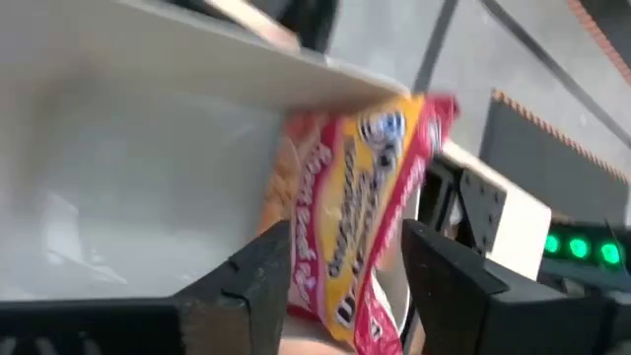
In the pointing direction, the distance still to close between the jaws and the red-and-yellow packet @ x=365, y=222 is 3.6 centimeters.
